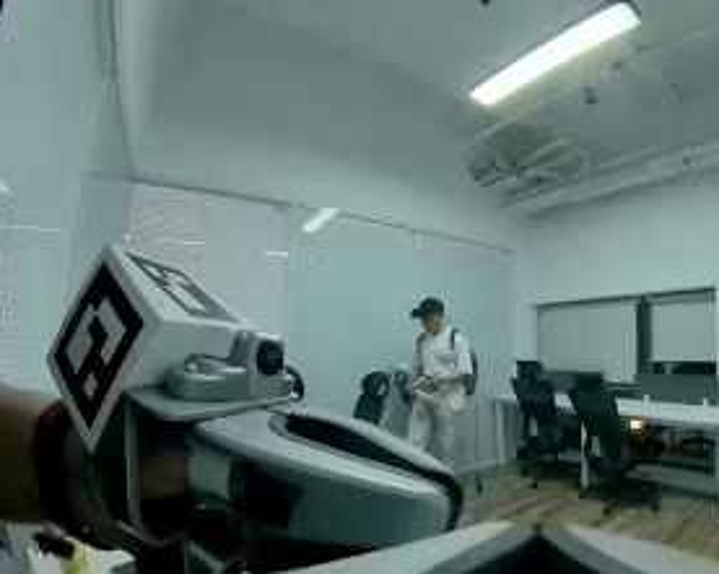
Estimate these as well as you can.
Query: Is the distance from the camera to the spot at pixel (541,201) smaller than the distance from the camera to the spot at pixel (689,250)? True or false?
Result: false
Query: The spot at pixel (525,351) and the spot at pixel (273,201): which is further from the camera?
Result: the spot at pixel (525,351)
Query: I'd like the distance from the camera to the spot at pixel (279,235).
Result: about 3.01 metres
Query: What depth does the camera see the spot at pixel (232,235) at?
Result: about 2.89 metres
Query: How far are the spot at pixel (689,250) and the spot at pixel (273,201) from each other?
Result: about 3.11 metres
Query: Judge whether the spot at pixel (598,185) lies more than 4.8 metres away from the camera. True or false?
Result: false
